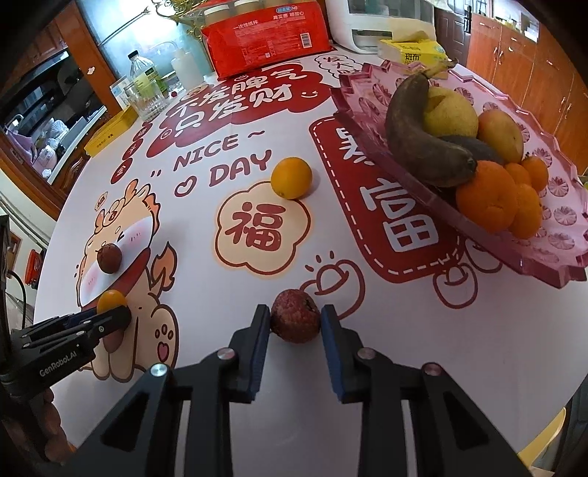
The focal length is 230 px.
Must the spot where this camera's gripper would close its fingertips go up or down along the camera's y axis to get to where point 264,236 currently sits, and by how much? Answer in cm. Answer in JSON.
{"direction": "up", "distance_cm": 4.9}

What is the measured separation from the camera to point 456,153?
0.284ft

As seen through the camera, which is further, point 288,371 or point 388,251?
point 388,251

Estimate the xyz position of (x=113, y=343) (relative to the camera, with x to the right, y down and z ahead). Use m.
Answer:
(-0.178, 0.089, 0.154)

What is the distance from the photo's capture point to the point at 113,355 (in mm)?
149

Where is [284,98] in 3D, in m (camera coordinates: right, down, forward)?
(-0.015, -0.230, 0.278)

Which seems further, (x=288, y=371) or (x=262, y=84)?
(x=262, y=84)

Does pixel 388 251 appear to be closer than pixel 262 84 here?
Yes

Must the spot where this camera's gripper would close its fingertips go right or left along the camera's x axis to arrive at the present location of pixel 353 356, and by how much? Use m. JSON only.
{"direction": "right", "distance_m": 0.022}

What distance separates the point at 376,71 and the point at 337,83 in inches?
5.68

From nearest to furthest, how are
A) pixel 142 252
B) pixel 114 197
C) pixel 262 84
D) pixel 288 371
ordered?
1. pixel 288 371
2. pixel 142 252
3. pixel 114 197
4. pixel 262 84

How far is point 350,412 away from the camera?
0.11 metres

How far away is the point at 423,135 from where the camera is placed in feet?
0.36

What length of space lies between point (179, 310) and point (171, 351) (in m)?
0.03

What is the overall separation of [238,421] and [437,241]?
193mm

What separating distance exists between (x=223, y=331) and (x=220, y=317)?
0.034ft

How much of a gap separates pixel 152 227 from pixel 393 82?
30.5 centimetres

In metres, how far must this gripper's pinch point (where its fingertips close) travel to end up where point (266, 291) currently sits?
0.03

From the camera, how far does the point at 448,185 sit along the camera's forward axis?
99mm

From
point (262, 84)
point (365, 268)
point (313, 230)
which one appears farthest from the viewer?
point (262, 84)

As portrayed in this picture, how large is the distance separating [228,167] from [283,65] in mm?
361

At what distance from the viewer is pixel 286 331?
11.7 centimetres

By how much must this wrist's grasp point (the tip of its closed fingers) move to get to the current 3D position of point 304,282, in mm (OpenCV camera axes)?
(5, -16, 23)

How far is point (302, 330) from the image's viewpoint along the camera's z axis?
11.5 centimetres

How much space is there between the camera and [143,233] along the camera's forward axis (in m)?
0.21

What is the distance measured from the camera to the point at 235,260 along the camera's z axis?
0.17 m

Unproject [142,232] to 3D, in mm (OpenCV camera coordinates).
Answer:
(-170, -23, 208)
